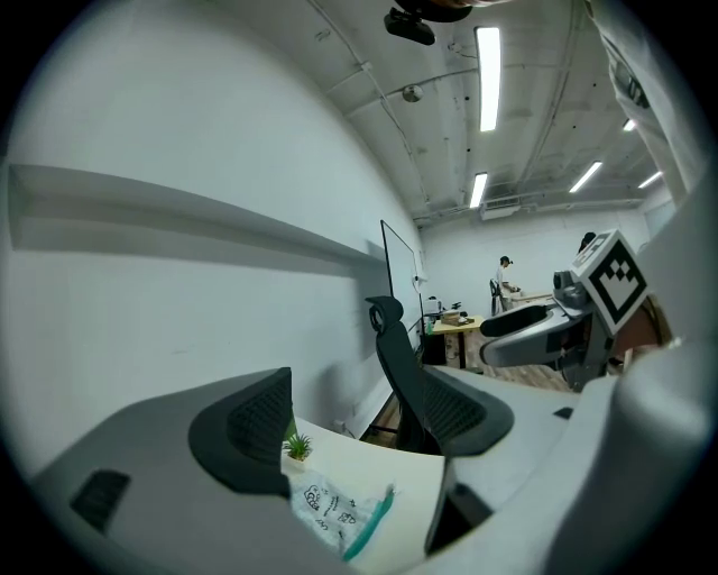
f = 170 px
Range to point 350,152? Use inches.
50.2 inches
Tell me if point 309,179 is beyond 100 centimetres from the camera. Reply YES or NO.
NO
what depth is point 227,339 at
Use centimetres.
48.9 centimetres
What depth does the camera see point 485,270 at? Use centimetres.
366.4 centimetres
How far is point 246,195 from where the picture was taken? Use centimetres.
45.7 centimetres
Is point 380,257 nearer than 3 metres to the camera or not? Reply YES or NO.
YES
